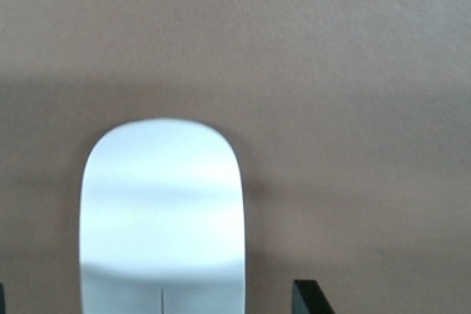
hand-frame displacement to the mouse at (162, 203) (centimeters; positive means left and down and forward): -0.3, -2.7, 1.2
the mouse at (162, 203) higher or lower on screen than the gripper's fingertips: higher
